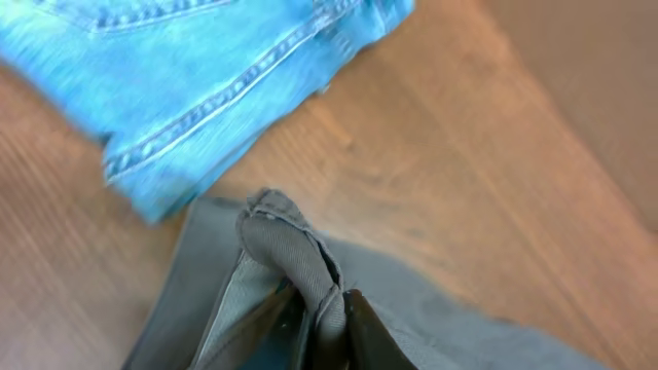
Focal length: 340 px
How far away does pixel [90, 80] sit from the point where this was shot? Tell me briefly.
Answer: Close to 17.1 centimetres.
Say whether pixel [88, 105] is located less than 31 centimetres from the camera that shot this. Return a boolean.
Answer: true
How far is pixel [415, 62] from me, looking through this camera? Tell me briefly.
Answer: I'd say 33.5 centimetres.
I'm trying to figure out if pixel [28, 291] or pixel [473, 229] is closer to the camera. Which? Tell me briefly.
Answer: Pixel [28, 291] is in front.
From the camera, how far is pixel [611, 83]? Tell me briefly.
Answer: Roughly 34.6 centimetres from the viewpoint.
From the camera, how far is pixel [525, 311]? Tell me briefly.
Answer: Depth: 30.7 centimetres.
